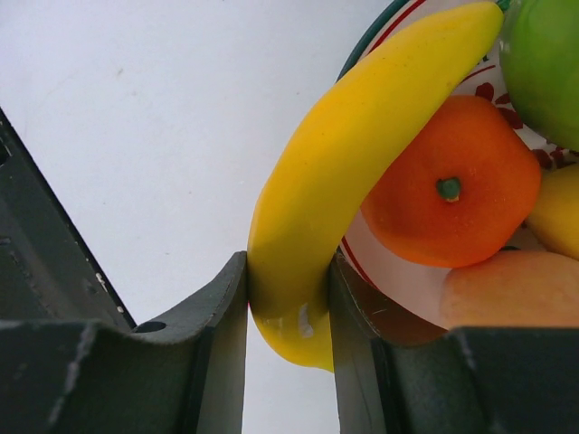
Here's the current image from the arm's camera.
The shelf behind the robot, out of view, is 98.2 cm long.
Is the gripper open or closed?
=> Partly open, around the banana
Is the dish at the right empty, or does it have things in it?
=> It has several pieces of fruit in it.
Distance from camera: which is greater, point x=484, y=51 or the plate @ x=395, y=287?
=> The plate @ x=395, y=287
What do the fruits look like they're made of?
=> Plastic, like toy fruit
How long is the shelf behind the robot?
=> 98.2 cm
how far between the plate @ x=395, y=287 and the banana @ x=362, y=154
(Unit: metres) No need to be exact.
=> Approx. 0.10 metres
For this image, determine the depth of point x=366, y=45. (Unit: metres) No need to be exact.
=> Approx. 0.17 metres
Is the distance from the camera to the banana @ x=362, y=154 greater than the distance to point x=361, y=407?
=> Yep
